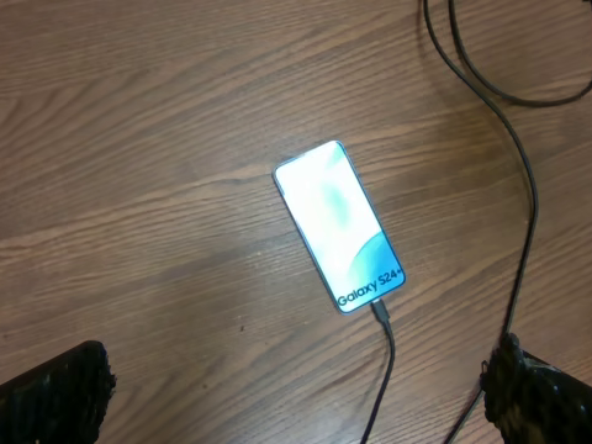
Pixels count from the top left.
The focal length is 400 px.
Question: From the tips of the fingers, how far forward along the approach axis is the phone at (358, 264), in m? Answer in a sentence.
Answer: It's 0.262 m.

Question: Operator check: the phone at (358, 264) left or right of TCP? Tell me briefly.
Answer: From what I can see, right.

